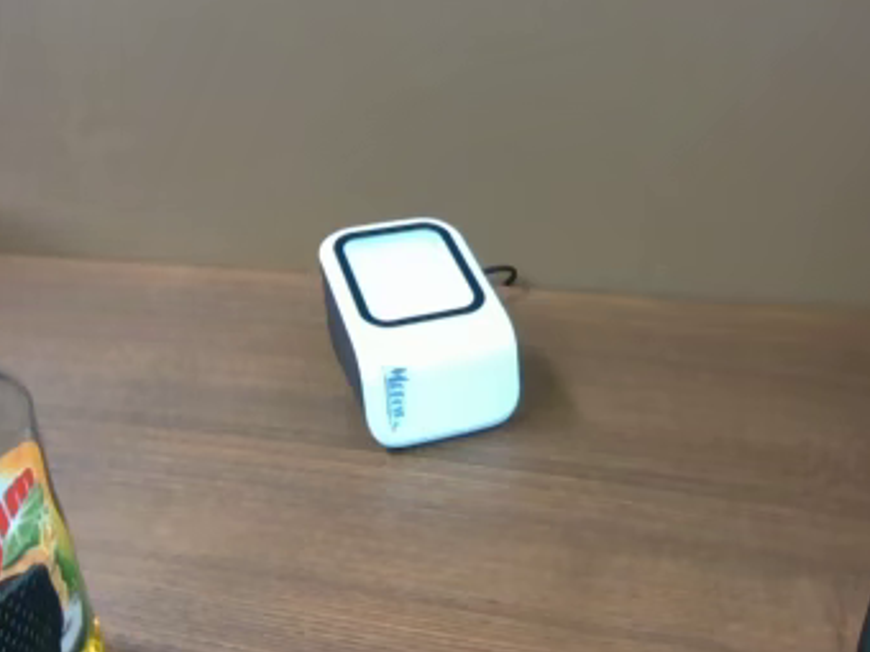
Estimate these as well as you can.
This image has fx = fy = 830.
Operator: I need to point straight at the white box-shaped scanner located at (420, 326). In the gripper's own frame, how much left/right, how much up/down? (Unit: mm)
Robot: Left: 23 millimetres / down: 120 millimetres.
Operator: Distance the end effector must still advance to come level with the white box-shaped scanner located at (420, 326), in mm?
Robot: 330 millimetres.
